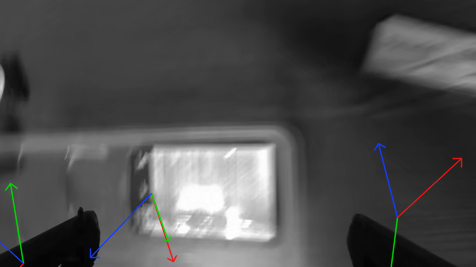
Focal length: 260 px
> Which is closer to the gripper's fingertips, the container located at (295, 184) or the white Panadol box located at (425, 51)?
The container sits closer.
